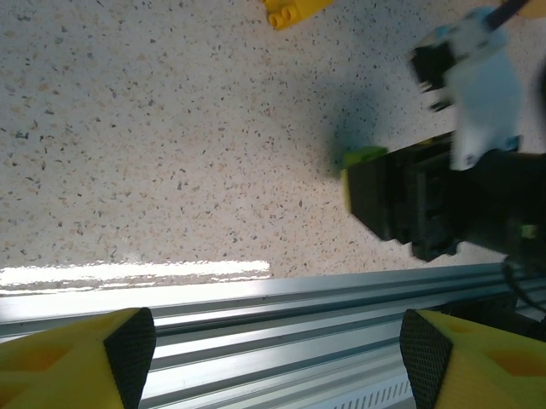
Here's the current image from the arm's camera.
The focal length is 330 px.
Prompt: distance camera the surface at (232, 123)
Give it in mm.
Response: 227

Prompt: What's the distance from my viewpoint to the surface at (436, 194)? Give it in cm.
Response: 18.0

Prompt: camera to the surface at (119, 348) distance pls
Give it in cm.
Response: 7.4

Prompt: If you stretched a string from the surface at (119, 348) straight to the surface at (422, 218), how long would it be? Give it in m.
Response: 0.159

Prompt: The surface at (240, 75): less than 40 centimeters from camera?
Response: Yes

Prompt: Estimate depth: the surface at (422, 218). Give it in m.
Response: 0.180

